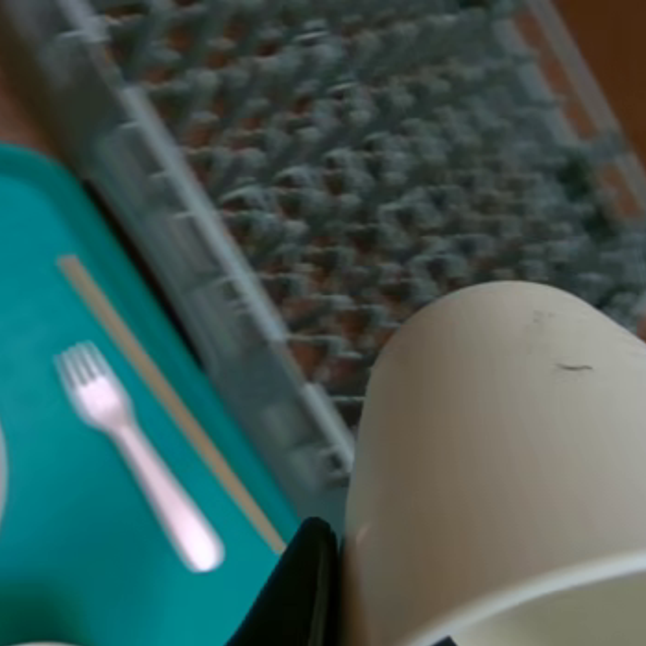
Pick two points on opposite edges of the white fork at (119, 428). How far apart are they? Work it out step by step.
True size: about 16.0 cm
Edges: (68, 351), (212, 568)
Apparent size = sqrt((212 - 68)^2 + (568 - 351)^2) = 260 px
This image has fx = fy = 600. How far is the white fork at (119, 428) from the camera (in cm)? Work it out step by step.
Depth = focal length * true size / apparent size = 600 * 16.0 / 260 = 36.9 cm
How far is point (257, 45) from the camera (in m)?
0.490
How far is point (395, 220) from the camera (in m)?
0.528
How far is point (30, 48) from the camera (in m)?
0.356
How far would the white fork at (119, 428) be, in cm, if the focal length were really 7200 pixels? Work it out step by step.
Depth = focal length * true size / apparent size = 7200 * 16.0 / 260 = 443.1 cm
